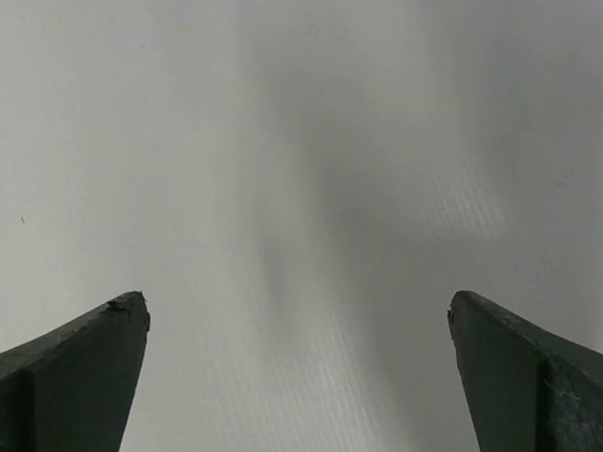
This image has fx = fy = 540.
Prompt: Tell me the distance from the viewpoint to the spot at column 525, row 253. Round it.
Response: 0.20 metres

Prompt: camera-to-spot at column 217, row 29 minus camera-to-spot at column 526, row 65? Round it.
Response: 0.05 metres

Prompt: Not the pixel distance, the real one: how far is the spot at column 171, row 381 from the spot at column 217, row 29? Round it.
Response: 0.17 metres

Prompt: how far apart the spot at column 526, row 65 and the spot at column 334, row 252
Round it.
Response: 0.10 metres

Prompt: how far is it the spot at column 360, row 390 to the spot at column 148, row 356
Round it.
Response: 0.11 metres

Prompt: Tell me how far into the scene the spot at column 171, row 381 sits, measured from the camera. Round it.
Response: 0.26 metres

Prompt: If I'm looking through this camera, how far away is the spot at column 360, row 390? Round it.
Response: 0.23 metres

Prompt: From the camera, how far is the spot at column 148, row 356? Round it.
Response: 0.27 metres

